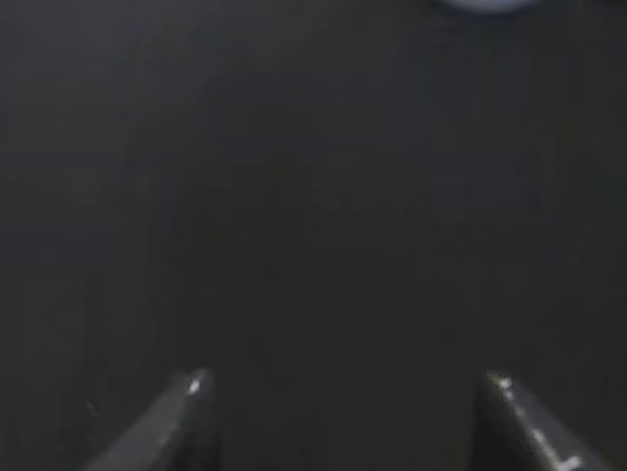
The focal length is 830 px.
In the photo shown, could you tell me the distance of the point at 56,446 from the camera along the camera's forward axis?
307mm

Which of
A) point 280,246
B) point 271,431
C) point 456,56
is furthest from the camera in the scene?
point 456,56

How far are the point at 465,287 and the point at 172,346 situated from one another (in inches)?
4.79

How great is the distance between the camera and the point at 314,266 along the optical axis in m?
0.35

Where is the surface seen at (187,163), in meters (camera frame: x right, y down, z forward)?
(-0.060, -0.034, 0.398)

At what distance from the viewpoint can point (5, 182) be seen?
1.292ft

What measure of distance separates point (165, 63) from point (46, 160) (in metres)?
0.09

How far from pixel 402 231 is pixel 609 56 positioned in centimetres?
16.7

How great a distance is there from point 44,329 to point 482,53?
10.35 inches

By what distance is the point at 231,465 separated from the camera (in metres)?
0.30

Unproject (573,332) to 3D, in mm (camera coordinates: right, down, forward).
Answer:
(102, 38, 329)

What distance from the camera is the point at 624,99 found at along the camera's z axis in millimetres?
417

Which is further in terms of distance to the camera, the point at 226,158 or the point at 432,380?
the point at 226,158

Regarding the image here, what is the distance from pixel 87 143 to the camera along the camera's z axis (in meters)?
0.41

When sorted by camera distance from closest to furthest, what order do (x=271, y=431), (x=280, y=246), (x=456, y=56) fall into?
(x=271, y=431)
(x=280, y=246)
(x=456, y=56)

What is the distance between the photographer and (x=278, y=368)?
324mm

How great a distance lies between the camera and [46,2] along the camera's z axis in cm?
48.9

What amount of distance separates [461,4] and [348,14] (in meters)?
0.06

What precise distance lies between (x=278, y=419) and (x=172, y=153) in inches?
6.02

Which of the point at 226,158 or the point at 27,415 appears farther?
the point at 226,158

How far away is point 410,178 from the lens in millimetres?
386

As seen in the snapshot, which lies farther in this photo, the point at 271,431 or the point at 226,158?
the point at 226,158

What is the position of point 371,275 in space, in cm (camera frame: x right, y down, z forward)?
(2.5, 1.7, 35.1)
